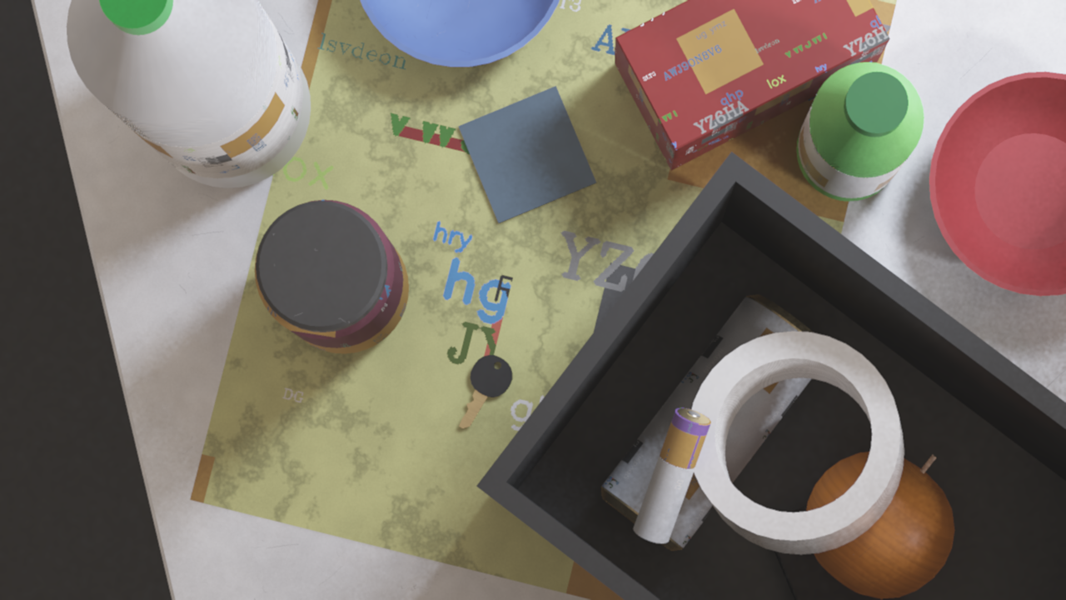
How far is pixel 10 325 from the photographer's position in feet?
7.330

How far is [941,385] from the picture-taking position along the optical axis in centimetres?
148.7

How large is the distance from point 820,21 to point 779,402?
19.7 cm

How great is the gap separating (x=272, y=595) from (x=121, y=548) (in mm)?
743

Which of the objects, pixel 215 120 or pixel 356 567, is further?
pixel 356 567

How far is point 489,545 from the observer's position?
1.497 metres

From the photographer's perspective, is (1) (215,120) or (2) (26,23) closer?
(1) (215,120)

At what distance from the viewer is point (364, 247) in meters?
1.382

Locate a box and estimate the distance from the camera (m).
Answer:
(738, 64), 1.437 m

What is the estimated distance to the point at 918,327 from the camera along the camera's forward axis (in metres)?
1.357

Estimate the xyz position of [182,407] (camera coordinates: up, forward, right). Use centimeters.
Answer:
(-5.7, 150.8, -18.8)

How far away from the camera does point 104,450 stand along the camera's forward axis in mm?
2223

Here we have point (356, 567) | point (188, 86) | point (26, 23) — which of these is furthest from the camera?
point (26, 23)

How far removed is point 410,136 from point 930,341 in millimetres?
318

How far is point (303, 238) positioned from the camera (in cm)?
138.3

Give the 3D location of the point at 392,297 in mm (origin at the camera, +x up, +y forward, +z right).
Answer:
(1, 1419, -71)

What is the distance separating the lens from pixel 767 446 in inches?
58.83

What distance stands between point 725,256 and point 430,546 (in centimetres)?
22.1
